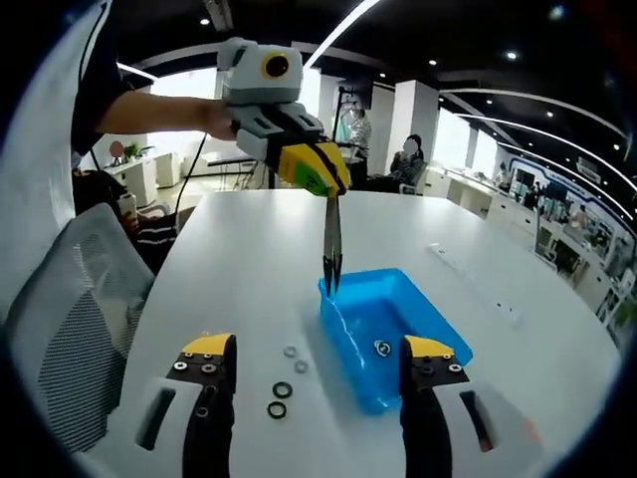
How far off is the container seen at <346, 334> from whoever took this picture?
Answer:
0.19 meters
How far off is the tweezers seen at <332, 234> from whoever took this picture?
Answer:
0.16 meters
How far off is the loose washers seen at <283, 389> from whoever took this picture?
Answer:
0.17 meters
